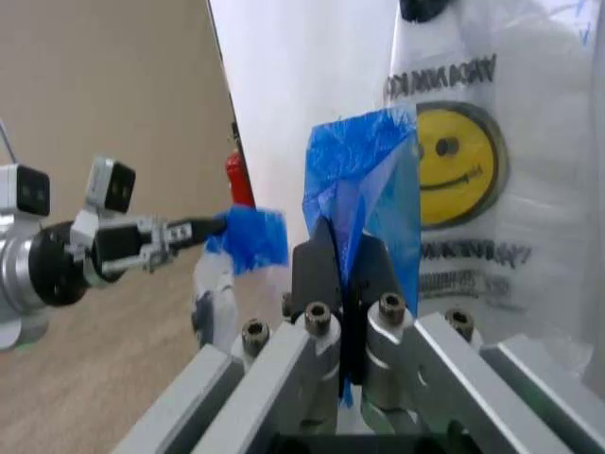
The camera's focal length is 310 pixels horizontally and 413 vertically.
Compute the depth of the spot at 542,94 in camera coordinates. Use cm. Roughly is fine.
Approximately 28 centimetres.
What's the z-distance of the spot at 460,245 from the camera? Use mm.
Approximately 381 millimetres.
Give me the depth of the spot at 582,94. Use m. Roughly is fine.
Approximately 0.26 metres.
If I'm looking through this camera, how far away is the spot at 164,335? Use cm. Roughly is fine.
Approximately 118 centimetres.
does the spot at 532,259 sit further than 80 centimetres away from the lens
No.
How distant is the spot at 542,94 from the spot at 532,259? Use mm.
Approximately 133 millimetres.
